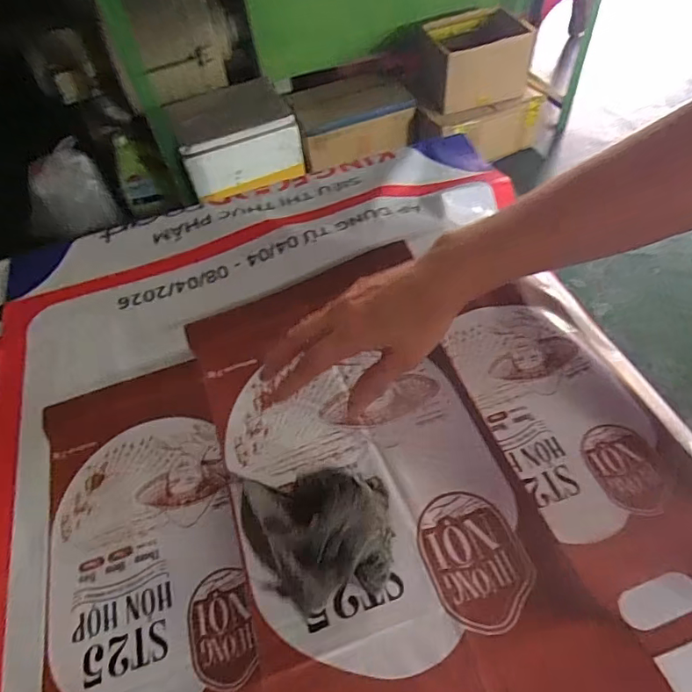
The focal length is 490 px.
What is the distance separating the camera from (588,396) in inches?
21.28

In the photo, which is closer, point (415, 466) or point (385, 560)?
point (385, 560)

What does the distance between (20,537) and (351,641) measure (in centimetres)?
34.6

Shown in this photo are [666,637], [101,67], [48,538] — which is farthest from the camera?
[101,67]

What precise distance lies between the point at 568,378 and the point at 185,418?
0.44m

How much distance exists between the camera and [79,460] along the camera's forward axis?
0.55 metres

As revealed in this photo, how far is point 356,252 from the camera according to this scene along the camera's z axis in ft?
2.21

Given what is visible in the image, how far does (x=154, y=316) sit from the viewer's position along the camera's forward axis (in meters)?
0.67

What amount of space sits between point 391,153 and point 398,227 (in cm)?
22.8

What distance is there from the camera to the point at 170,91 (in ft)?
5.28

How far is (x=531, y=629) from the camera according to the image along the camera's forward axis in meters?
0.42

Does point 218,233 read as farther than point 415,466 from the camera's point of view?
Yes

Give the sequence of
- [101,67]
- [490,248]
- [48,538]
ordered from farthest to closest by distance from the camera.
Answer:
1. [101,67]
2. [48,538]
3. [490,248]

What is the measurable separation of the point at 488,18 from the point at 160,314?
171.4 centimetres

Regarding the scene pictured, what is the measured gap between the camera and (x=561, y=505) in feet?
1.56

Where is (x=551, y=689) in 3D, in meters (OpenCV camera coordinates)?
(0.164, 0.276, 0.393)

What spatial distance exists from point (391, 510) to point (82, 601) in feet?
0.99

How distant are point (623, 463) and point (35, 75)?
178.2cm

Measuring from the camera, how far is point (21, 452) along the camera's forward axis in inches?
21.67

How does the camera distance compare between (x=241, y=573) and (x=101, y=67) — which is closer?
(x=241, y=573)

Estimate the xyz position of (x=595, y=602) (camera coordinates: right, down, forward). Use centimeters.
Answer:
(21.7, 22.3, 42.5)

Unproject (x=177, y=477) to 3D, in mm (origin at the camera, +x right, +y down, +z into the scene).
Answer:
(-181, 141, 527)

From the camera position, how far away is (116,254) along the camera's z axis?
2.411 feet
